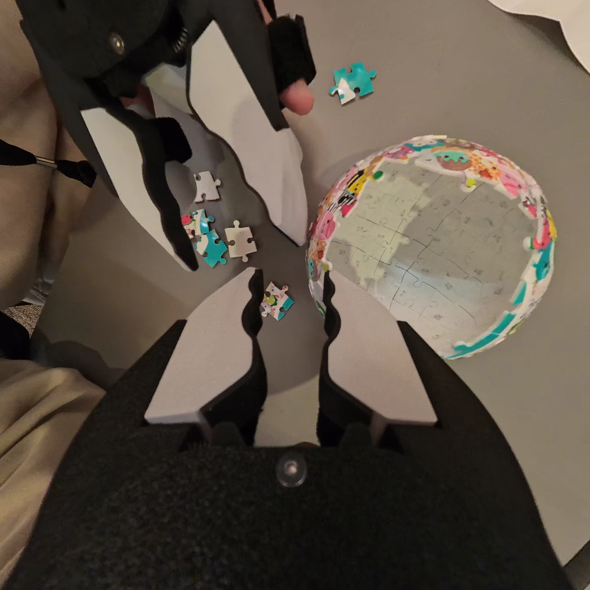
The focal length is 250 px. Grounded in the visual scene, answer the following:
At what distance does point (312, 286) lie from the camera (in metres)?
0.154

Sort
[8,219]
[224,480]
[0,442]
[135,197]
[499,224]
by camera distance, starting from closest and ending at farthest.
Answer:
[224,480], [499,224], [135,197], [0,442], [8,219]

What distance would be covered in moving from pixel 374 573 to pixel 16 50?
40.2 cm

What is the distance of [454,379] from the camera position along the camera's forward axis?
0.236ft

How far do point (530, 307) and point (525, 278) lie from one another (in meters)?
0.015

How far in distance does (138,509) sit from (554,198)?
12.06 inches

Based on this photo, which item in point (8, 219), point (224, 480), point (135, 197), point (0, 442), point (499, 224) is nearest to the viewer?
point (224, 480)

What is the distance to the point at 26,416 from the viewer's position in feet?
0.708

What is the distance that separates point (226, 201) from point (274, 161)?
151 millimetres

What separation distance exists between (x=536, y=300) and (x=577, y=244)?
0.159 meters

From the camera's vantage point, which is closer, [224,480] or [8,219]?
[224,480]

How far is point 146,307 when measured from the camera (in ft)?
0.893

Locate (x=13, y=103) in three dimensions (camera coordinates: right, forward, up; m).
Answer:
(-0.252, 0.224, 0.171)

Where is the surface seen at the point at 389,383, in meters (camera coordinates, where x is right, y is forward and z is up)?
(0.026, 0.070, -0.024)

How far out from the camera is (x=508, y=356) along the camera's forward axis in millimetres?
220

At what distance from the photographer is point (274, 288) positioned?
9.64 inches

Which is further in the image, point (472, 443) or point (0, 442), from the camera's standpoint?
point (0, 442)

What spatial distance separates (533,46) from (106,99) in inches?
11.89

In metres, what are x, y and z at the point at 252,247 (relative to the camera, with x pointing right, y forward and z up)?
(-0.042, 0.245, 0.046)

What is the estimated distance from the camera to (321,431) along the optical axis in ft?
0.830

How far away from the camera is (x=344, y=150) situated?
226 mm

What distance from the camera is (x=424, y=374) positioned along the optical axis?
7.3 centimetres

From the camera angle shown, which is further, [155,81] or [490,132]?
[490,132]
